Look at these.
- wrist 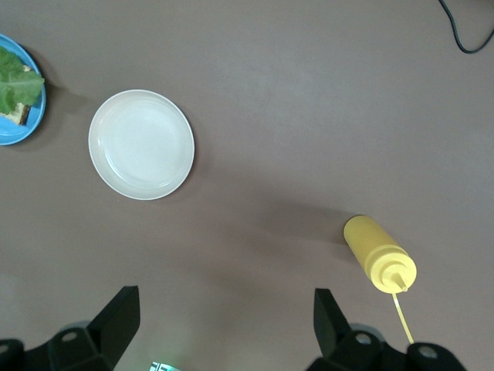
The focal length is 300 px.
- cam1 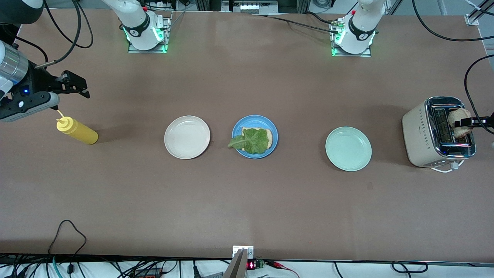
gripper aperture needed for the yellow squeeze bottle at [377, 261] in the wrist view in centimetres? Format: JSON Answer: {"result_cm": 6.3}
